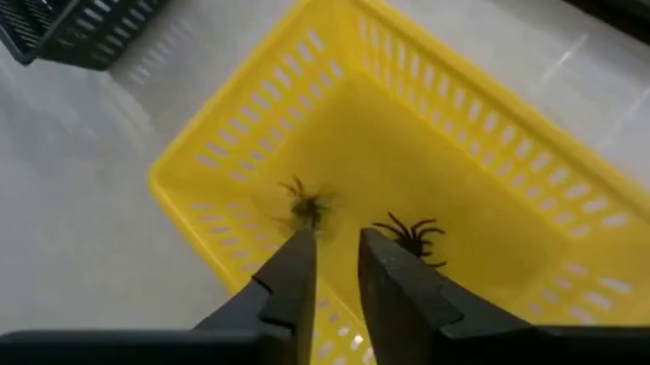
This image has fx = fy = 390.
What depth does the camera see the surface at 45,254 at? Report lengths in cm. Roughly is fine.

24 cm

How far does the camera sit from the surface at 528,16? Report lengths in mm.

187 mm

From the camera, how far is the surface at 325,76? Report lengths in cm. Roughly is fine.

18 cm

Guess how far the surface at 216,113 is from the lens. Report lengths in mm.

158 mm

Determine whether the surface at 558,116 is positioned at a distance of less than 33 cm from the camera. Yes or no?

yes

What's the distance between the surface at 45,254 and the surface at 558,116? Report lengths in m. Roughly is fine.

0.29 m

